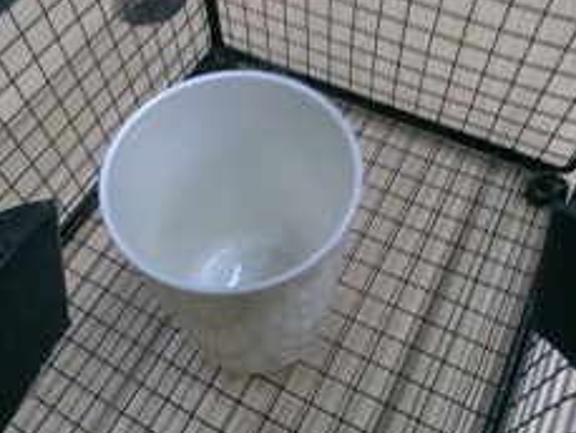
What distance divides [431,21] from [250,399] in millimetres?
245

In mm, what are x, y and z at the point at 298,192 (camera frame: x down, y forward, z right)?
(-9, 211, 3)

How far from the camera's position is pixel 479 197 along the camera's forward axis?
0.888 ft

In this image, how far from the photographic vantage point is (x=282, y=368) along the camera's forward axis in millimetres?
229

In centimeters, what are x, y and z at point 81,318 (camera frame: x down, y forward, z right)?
(4.6, 24.1, -9.3)

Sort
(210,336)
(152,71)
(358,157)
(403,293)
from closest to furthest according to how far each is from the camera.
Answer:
1. (358,157)
2. (210,336)
3. (403,293)
4. (152,71)

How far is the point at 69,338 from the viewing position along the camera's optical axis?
0.236m

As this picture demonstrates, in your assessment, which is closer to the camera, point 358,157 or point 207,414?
point 358,157

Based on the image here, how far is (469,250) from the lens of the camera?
257mm

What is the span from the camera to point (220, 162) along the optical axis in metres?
0.200

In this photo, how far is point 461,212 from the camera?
0.878 feet

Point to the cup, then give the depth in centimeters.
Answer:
[235, 215], 23.9 centimeters

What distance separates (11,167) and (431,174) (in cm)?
22.1

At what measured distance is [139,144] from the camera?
0.164 m

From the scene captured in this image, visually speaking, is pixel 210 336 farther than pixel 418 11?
No

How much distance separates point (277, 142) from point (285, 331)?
0.210 feet

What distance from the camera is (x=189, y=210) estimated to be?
212 millimetres

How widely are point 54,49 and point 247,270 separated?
20.0 centimetres
